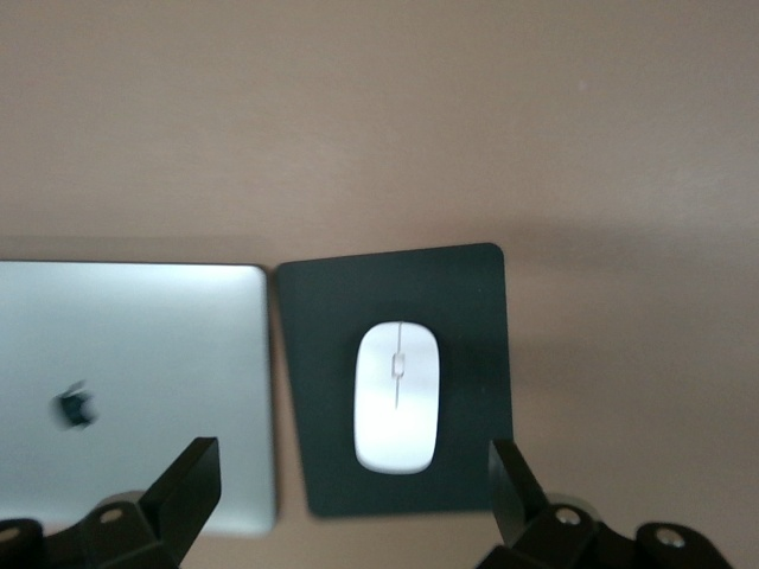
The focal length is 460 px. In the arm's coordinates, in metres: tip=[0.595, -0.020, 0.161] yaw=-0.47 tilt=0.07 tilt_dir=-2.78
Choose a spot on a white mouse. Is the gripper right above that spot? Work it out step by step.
White mouse: at (399, 358)
Where the gripper would land: (379, 347)
Error right in the picture: about 0.014 m
Error up in the picture: about -0.008 m
Picture right, in the arm's axes = (cos(yaw), sin(yaw)) = (cos(-0.47), sin(-0.47)) = (0.892, -0.453)
Picture up, in the arm's axes = (-sin(yaw), cos(yaw)) = (0.453, 0.892)
Move = error right * picture right + error up * picture up = 0.014 * (0.892, -0.453) + (-0.008) * (0.453, 0.892) = (0.009, -0.013) m
Target = tip + move = (0.595, -0.020) + (0.009, -0.013) = (0.604, -0.033) m
Length of the move = sqrt(0.009^2 + (-0.013)^2) = 0.016 m
Lined up (within 0.02 m)? 0.016 < 0.02, so yes
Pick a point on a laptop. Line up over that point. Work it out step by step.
Laptop: at (131, 360)
Where the gripper would land: (379, 347)
Error right in the picture: about -0.182 m
Error up in the picture: about -0.011 m
Picture right, in the arm's axes = (cos(yaw), sin(yaw)) = (cos(-0.47), sin(-0.47)) = (0.892, -0.453)
Picture up, in the arm's axes = (-sin(yaw), cos(yaw)) = (0.453, 0.892)
Move = error right * picture right + error up * picture up = -0.182 * (0.892, -0.453) + (-0.011) * (0.453, 0.892) = (-0.167, 0.073) m
Target = tip + move = (0.595, -0.020) + (-0.167, 0.073) = (0.428, 0.053) m
Length of the move = sqrt((-0.167)^2 + 0.073^2) = 0.182 m
Already lined up (within 0.02 m)? 0.182 >= 0.02, so no
